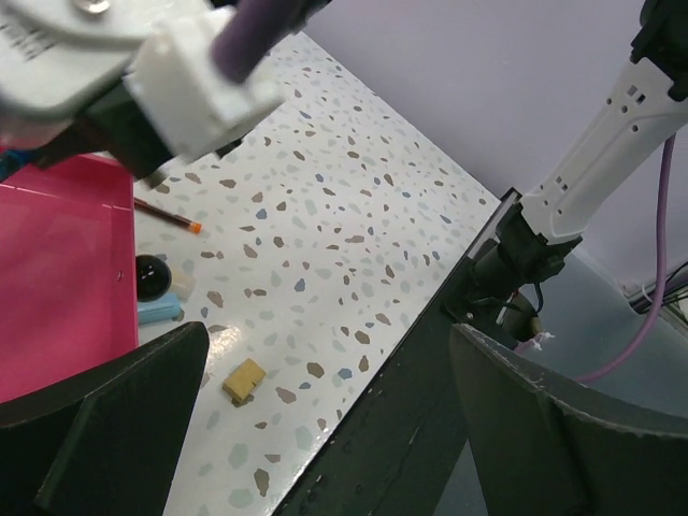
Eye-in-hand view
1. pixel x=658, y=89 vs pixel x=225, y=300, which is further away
pixel x=225, y=300
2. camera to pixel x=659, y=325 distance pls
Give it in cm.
75.4
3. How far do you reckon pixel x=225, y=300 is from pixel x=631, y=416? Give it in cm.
38.5
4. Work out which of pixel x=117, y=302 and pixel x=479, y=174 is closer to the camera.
pixel x=117, y=302
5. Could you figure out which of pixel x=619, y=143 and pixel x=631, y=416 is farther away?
pixel x=619, y=143
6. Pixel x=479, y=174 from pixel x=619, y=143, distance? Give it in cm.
46.1
